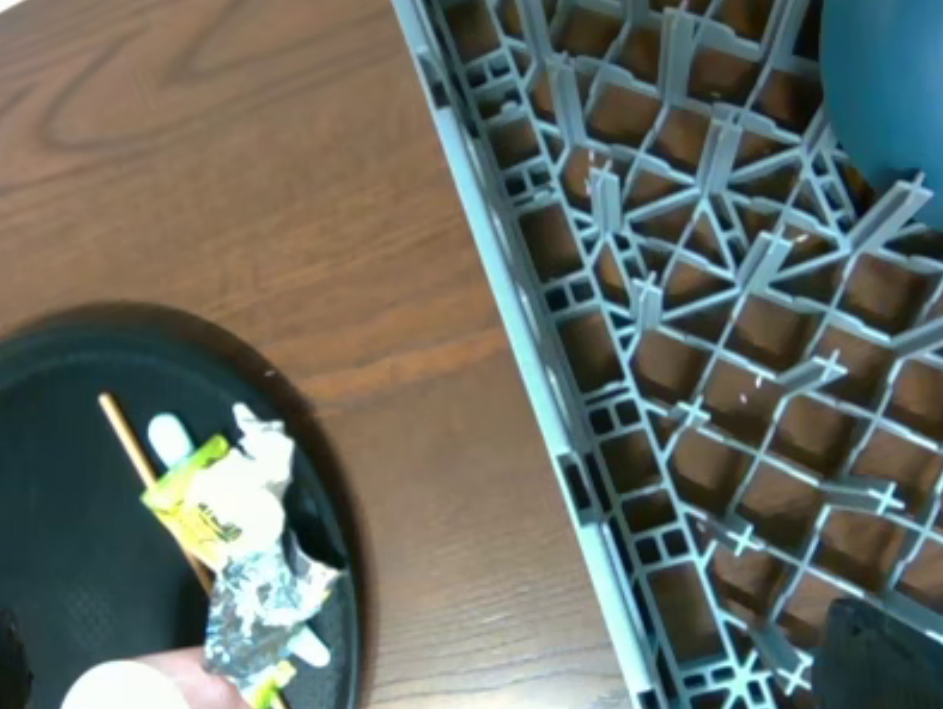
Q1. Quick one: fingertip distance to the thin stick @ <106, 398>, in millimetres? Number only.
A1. 429

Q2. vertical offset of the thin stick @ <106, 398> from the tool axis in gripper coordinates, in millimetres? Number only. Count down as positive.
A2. 135

